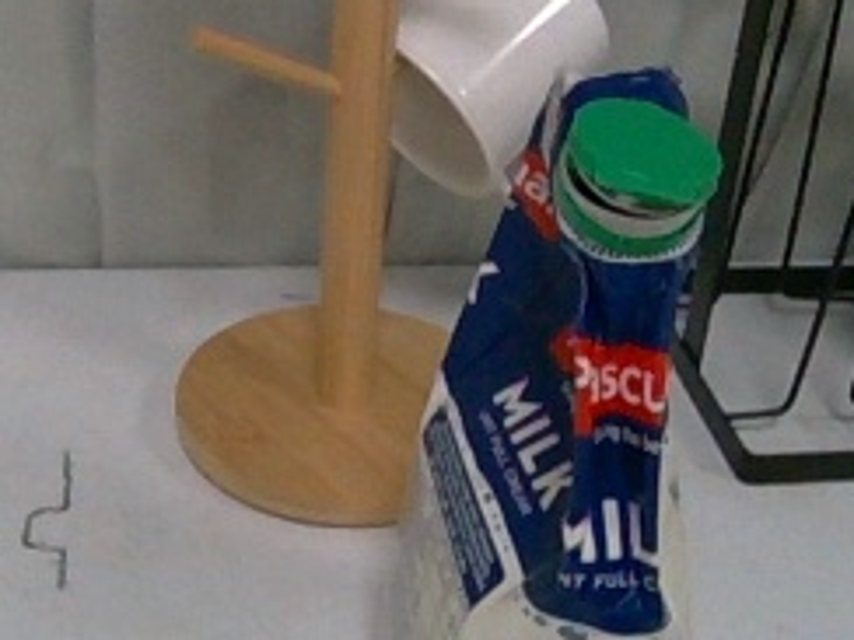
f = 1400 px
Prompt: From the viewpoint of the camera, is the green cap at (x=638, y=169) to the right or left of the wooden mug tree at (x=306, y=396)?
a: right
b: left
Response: a

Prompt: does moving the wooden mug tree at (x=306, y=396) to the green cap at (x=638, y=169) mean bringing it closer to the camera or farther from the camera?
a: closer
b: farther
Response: a

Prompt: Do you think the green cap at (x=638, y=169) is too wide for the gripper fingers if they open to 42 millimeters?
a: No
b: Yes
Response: a

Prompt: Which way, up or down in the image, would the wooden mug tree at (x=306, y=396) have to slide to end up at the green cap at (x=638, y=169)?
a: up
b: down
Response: a

